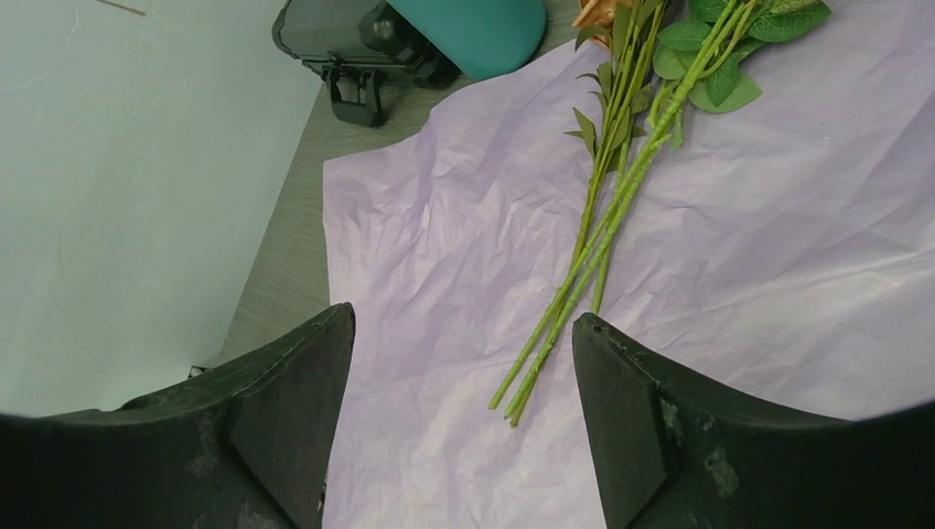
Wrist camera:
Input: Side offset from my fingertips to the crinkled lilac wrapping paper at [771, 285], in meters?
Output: right by 0.165 meters
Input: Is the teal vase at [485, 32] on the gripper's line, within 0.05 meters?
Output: no
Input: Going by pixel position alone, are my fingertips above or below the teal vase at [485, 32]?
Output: below
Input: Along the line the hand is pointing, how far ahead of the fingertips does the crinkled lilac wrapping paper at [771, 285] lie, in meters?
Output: 0.072 meters
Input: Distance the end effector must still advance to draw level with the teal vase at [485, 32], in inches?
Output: 13.4 inches
